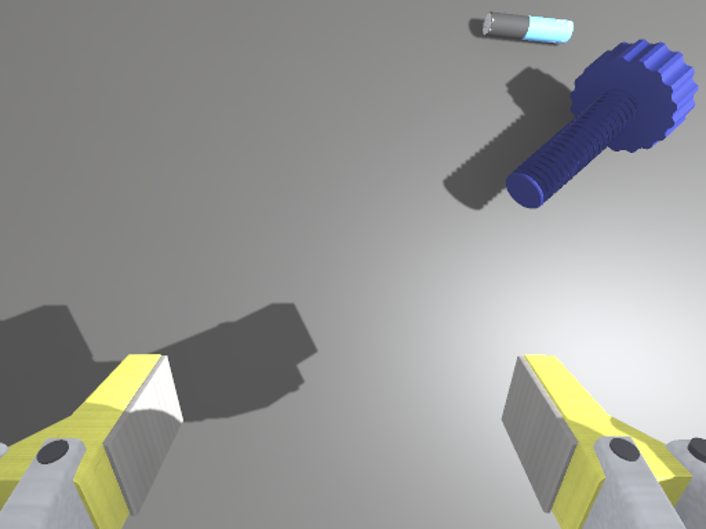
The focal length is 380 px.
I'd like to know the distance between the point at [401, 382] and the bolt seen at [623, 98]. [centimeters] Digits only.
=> 16.1
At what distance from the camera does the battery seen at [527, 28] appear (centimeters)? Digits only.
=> 19.3
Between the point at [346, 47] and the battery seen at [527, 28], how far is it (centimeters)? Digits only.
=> 9.2
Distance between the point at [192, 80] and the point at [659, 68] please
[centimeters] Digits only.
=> 20.3
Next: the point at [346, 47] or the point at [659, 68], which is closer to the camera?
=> point at [659, 68]
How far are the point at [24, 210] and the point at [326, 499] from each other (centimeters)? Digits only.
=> 18.5
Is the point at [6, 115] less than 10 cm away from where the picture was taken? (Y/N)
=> N
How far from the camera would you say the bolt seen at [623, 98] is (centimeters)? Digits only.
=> 16.8
